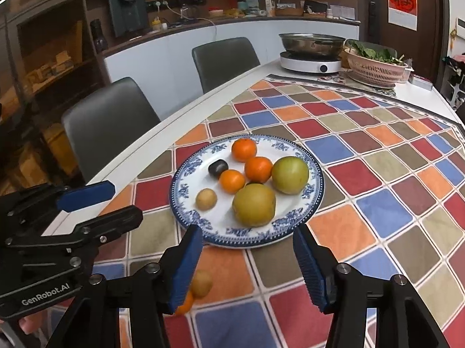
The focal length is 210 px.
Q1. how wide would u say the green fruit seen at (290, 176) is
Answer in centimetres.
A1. about 4.7 centimetres

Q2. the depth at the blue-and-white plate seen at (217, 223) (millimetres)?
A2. about 243 millimetres

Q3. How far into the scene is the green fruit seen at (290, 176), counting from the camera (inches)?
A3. about 9.7 inches

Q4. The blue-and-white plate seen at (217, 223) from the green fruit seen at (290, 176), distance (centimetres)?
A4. about 10.5 centimetres

